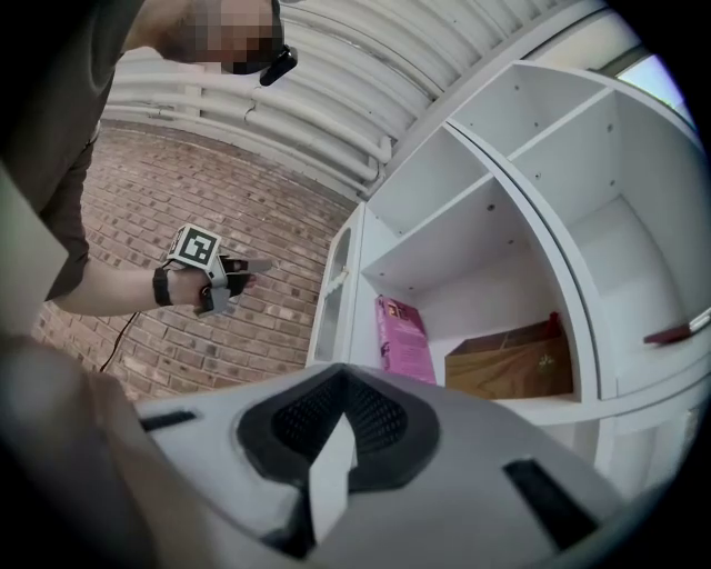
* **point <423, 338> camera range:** 44.8 cm
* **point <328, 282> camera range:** 73.1 cm
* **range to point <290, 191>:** 100.5 cm
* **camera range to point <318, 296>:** 85.7 cm
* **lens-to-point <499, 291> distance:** 32.2 cm
